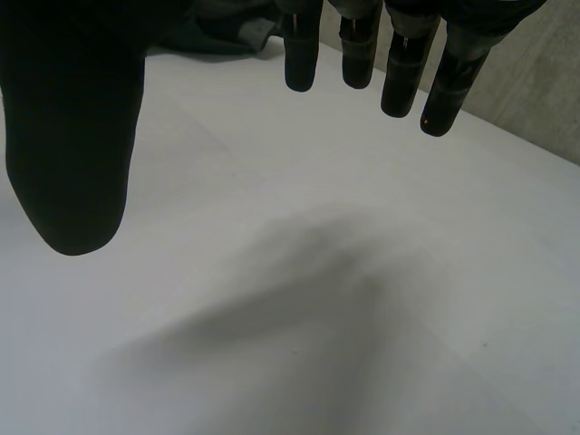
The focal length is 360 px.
foreground pick, point column 498, row 106 vs point column 33, row 333: point column 33, row 333
estimated 3D distance, point column 301, row 341 to point column 498, row 106 (cm): 64
camera depth of point column 359, row 240 (cm): 25
closest to lens, point column 65, row 390 or point column 556, row 81: point column 65, row 390
range to point column 413, row 279 (cm): 23
point column 301, row 341 camera depth (cm): 18
